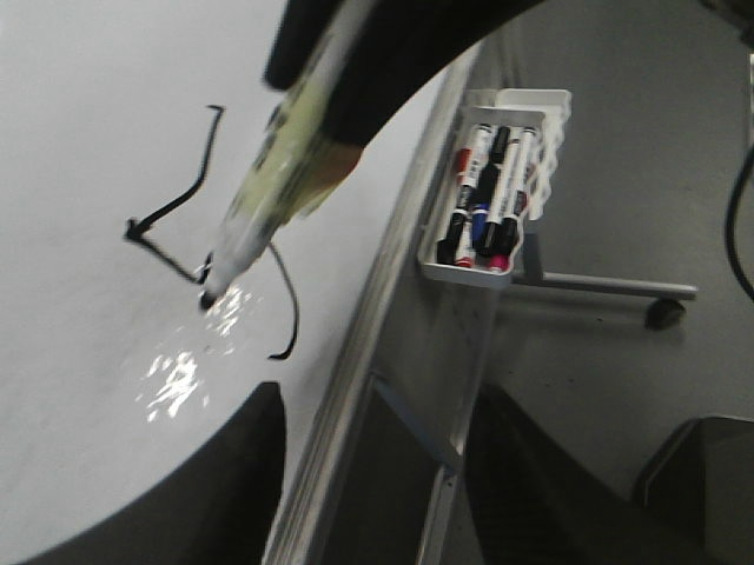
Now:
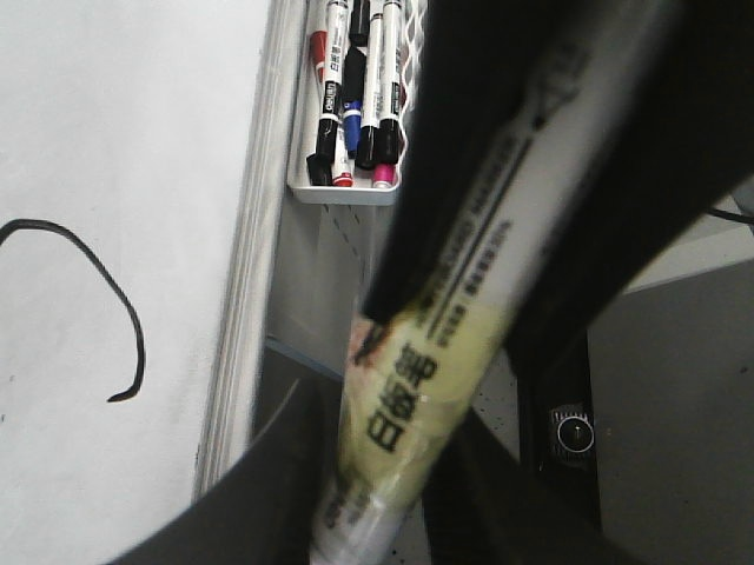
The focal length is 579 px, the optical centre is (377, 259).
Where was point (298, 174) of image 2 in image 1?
[428, 254]
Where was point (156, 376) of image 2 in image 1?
[301, 350]
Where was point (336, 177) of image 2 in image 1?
[458, 259]
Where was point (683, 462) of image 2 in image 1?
out of view
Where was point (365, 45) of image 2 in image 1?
[501, 162]
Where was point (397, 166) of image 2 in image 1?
[511, 256]
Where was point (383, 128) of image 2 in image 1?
[504, 226]
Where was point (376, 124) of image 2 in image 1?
[498, 221]
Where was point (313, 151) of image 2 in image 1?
[443, 237]
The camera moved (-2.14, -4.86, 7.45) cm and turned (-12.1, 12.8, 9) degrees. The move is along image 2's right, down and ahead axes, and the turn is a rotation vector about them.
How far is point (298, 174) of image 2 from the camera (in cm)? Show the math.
Match in image 1: (428, 254)
Lens distortion: small
Corrected for the turn = (428, 254) rotated by (12.1, -12.8, -9) degrees = (286, 131)
Disparity in y = 131 − 174 = -43 px
Pixels from centre = 131 − 259 = -128 px
Depth = (focal length × move down − pixels from centre × move ahead) / disparity = (579 × (-4.86) − (-128) × 7.45) / (-43) = (-2813.94 − (-953.6)) / (-43) = -1860.34 / (-43) = 43.3 cm
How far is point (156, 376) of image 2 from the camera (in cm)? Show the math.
Match in image 1: (301, 350)
Lens distortion: small
Corrected for the turn = (301, 350) rotated by (12.1, -12.8, -9) degrees = (172, 250)
Disparity in y = 250 − 376 = -126 px
Pixels from centre = 250 − 259 = -9 px
Depth = (focal length × move down − pixels from centre × move ahead) / disparity = (579 × (-4.86) − (-9) × 7.45) / (-126) = (-2813.94 − (-67.05)) / (-126) = -2746.89 / (-126) = 21.8 cm
